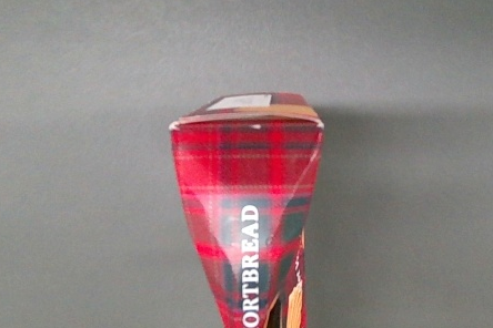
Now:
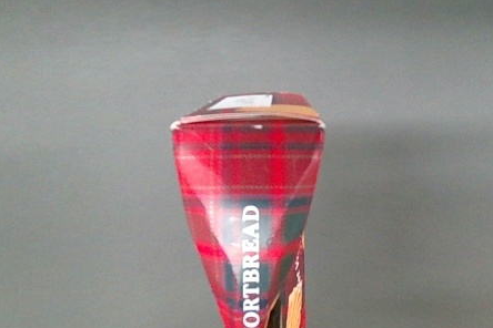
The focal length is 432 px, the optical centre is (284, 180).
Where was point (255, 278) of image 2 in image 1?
moved
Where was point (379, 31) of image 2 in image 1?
out of view
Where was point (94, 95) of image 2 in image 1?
[121, 123]
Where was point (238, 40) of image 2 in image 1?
[358, 52]
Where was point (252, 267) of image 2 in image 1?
moved
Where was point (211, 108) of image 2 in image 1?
moved
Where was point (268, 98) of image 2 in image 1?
moved
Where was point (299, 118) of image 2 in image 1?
moved
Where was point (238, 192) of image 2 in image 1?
moved
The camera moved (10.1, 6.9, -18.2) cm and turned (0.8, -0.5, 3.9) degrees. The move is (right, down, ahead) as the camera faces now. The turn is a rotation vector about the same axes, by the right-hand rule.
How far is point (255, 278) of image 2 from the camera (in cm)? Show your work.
Match in image 1: it moved, so can't triangulate
Estimated depth ≈ 11.8 cm
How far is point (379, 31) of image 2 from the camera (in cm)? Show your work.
Match in image 1: out of view, so can't triangulate
Estimated depth ≈ 48.8 cm
